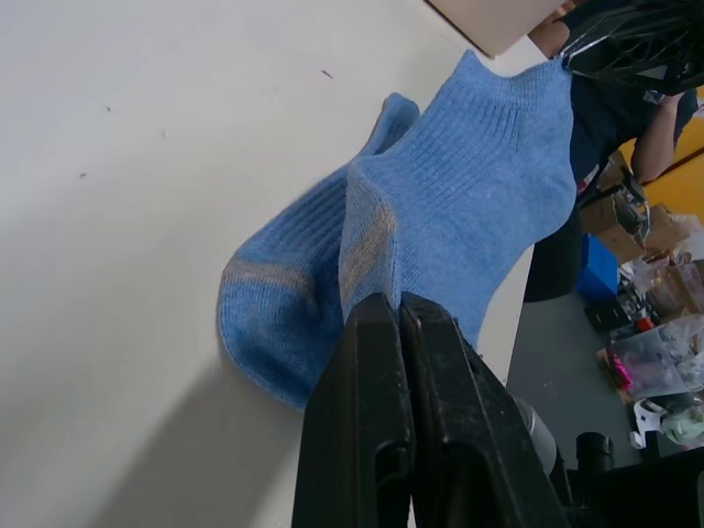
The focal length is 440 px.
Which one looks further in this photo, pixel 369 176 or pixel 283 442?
pixel 369 176

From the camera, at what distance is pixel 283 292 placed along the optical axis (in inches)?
5.38

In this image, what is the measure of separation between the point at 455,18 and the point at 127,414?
1.450 feet

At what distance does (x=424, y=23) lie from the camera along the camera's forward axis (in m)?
0.379

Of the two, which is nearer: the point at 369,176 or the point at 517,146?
the point at 369,176

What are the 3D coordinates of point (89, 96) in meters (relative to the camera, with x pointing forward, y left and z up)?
(0.135, 0.083, 0.053)

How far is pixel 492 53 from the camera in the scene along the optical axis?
439 mm

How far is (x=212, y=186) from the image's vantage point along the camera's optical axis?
0.146 m

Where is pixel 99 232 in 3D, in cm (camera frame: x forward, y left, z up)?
(11.5, 6.8, 0.8)

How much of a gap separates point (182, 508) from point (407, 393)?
0.219ft

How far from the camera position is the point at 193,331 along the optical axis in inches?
4.60

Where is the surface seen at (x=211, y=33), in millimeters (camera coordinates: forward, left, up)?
(188, 62, 101)

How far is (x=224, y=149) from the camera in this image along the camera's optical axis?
0.518ft

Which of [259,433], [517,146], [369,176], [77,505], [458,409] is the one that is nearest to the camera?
[458,409]

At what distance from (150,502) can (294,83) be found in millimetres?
180

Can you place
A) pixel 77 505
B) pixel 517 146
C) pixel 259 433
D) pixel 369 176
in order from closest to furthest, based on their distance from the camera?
pixel 77 505
pixel 259 433
pixel 369 176
pixel 517 146

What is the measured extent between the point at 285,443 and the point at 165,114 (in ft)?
0.378

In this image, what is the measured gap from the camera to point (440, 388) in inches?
2.49

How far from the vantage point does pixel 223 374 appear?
116 mm

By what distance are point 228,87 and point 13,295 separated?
116 mm

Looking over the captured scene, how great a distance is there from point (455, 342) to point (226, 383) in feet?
0.226

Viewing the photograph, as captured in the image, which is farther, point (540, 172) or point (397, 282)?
point (540, 172)

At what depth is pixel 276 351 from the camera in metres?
0.127
